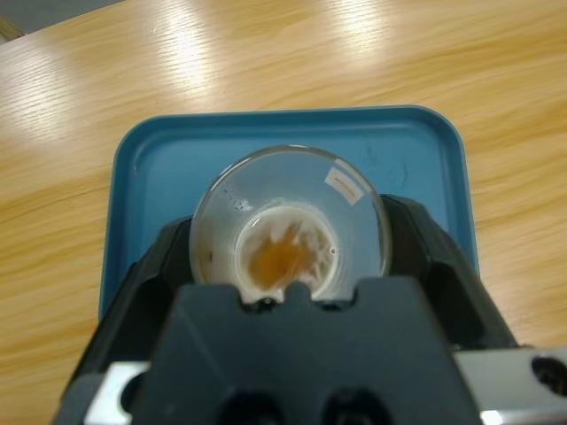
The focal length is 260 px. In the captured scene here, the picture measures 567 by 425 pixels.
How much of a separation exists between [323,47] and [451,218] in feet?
0.53

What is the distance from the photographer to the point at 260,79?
0.20m

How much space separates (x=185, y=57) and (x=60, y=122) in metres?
0.12

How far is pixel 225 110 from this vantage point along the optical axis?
203 millimetres

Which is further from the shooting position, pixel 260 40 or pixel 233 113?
pixel 260 40

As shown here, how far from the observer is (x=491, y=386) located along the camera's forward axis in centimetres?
4.4

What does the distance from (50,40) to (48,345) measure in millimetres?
262

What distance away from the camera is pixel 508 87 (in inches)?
7.51

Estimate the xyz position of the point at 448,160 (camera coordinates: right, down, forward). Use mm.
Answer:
(110, -48, 181)

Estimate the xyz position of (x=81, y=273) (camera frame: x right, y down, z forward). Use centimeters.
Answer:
(-15.2, 3.2, 19.1)

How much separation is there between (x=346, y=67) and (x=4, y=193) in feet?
0.95

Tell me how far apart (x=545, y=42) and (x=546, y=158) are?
10.0 centimetres

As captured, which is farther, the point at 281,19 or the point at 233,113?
the point at 281,19

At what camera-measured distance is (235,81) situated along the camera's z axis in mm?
206

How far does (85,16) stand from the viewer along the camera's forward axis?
22.7 centimetres

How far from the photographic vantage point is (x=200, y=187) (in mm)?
192

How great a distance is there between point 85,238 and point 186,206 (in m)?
0.08

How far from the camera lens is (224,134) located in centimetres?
19.5

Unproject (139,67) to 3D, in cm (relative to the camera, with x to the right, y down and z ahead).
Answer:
(-12.3, -13.3, 21.5)

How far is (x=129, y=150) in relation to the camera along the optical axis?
19.6cm

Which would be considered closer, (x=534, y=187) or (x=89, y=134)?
(x=534, y=187)
